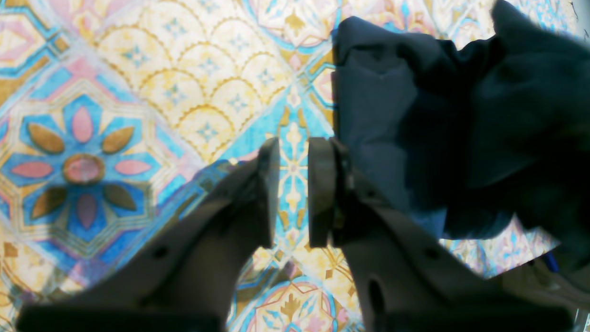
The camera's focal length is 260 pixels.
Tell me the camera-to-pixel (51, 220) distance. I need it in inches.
5.2
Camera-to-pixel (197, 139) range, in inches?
6.5
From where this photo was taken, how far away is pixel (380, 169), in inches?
9.0
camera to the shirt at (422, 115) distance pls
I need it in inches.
10.2
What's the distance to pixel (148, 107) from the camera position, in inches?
6.0
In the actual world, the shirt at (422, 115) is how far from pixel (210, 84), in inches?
8.1
